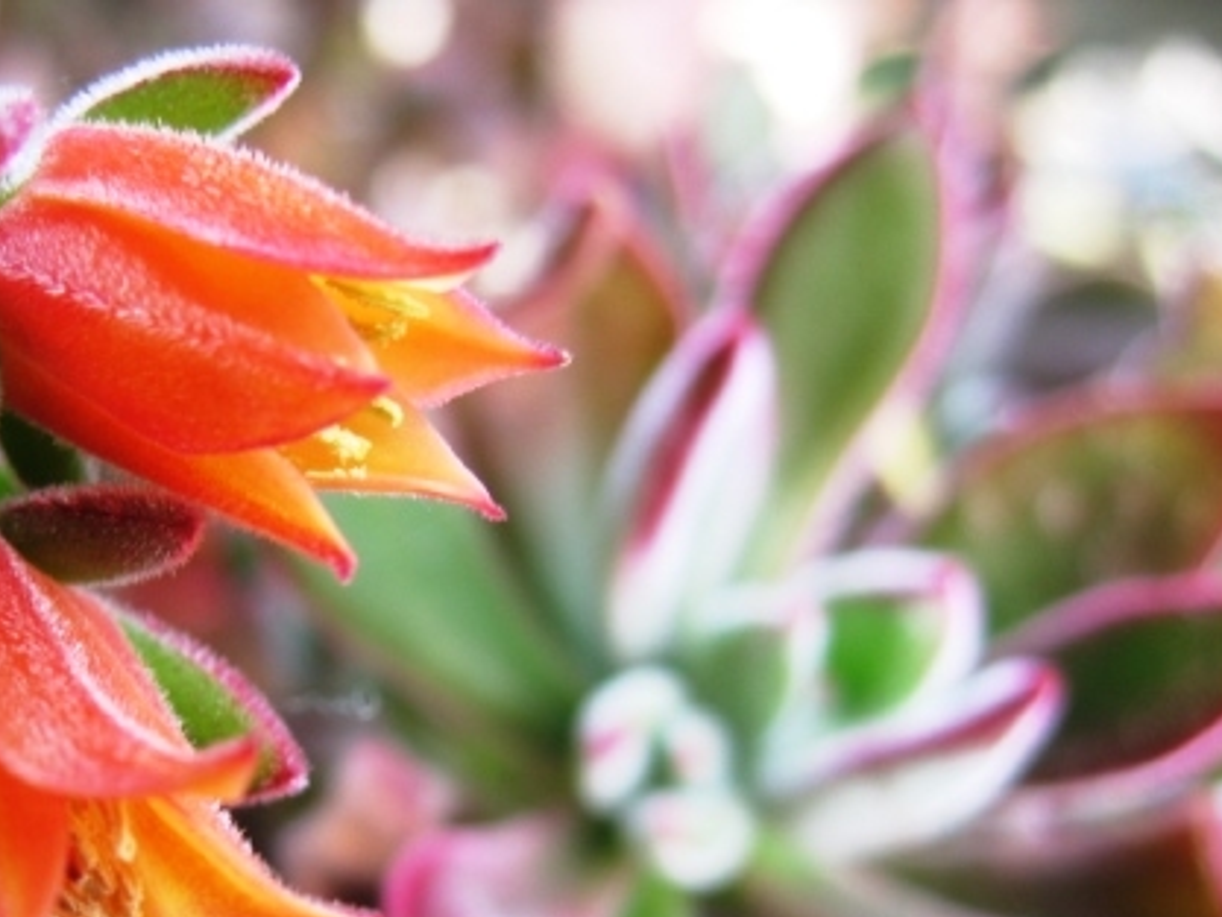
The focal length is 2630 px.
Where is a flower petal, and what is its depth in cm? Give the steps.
Pixel: (241, 203)
Edge pixels: (48, 150), (476, 268)
Apparent size = √((476 - 48)² + (268 - 150)²) = 444 px
Actual size ≈ 1.8 cm
Depth = focal length · actual size / apparent size = 2630 · 1.8 / 444 = 10.7 cm
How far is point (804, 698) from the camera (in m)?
0.165
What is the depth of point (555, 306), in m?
0.165
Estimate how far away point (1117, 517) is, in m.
0.174
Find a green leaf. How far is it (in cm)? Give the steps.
Pixel: (845, 314)
Edge pixels: (769, 572), (904, 127)
Apparent size = √((904 - 769)² + (572 - 127)²) = 465 px
Actual size ≈ 2.9 cm
Depth = focal length · actual size / apparent size = 2630 · 2.9 / 465 = 16.4 cm
